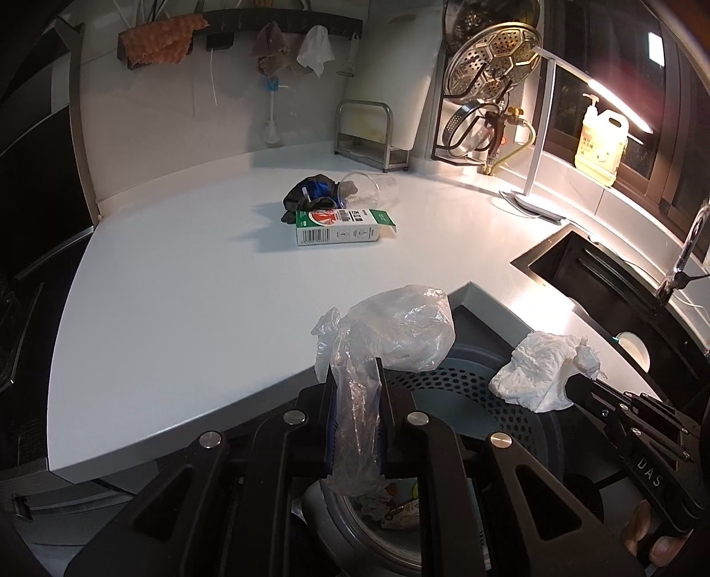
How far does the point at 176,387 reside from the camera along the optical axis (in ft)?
0.565

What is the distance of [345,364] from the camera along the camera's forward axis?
0.105 m

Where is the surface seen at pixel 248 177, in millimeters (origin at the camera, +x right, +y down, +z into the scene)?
(-245, -275, 546)

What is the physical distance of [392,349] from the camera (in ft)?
0.397

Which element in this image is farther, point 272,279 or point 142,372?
point 272,279

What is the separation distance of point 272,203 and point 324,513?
54.5cm

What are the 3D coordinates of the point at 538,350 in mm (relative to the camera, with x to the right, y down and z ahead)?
(142, 41, 174)

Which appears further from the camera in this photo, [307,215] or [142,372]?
[307,215]

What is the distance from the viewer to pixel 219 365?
0.194 m

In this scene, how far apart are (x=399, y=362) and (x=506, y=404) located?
278 mm

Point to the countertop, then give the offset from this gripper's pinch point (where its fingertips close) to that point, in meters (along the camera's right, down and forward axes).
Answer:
[200, 302], offset (-0.156, -0.030, 0.113)

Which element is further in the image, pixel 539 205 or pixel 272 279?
pixel 539 205

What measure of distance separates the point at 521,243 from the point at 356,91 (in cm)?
55.8

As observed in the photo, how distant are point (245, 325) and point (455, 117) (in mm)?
599

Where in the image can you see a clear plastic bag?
[400, 333]

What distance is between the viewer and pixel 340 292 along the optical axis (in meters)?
0.269

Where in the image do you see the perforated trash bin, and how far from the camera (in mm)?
[502,413], 311 mm

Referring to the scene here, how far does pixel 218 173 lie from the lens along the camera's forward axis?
1.847 feet

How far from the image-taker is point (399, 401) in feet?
0.297

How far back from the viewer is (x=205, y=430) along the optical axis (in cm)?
17.0
